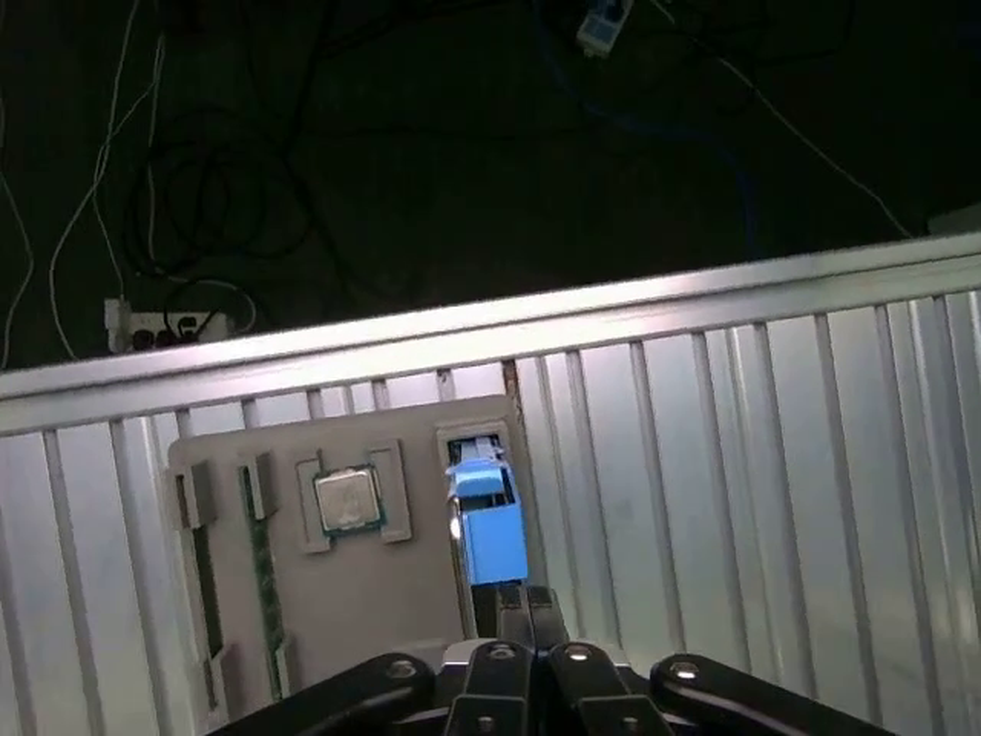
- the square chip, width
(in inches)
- 1.3 inches
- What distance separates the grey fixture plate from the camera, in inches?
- 14.2 inches
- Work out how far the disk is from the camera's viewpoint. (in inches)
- 8.4 inches
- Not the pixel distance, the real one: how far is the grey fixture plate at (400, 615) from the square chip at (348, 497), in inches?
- 3.1 inches
